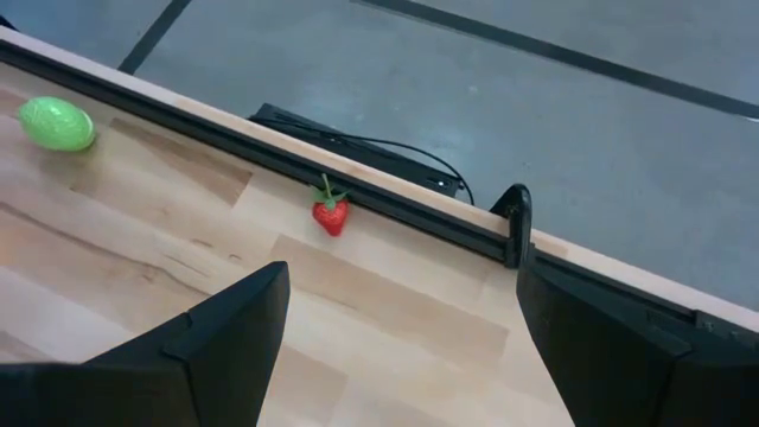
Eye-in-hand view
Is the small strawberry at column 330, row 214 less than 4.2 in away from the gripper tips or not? nope
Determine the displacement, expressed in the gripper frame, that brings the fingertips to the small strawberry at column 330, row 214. left: 2.1 in; down: 2.6 in; forward: 8.8 in
